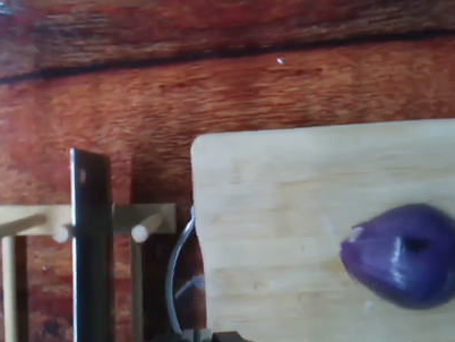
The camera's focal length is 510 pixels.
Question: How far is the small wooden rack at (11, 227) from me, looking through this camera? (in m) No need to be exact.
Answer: 0.31m

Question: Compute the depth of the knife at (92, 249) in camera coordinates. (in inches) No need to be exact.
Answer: 13in

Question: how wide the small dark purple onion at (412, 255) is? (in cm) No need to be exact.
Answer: 7cm

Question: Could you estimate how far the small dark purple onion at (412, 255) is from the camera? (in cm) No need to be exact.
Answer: 34cm

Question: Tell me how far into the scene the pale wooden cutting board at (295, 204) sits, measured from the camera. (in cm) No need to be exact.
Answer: 37cm

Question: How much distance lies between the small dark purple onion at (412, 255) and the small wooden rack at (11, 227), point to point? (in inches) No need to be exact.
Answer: 10in

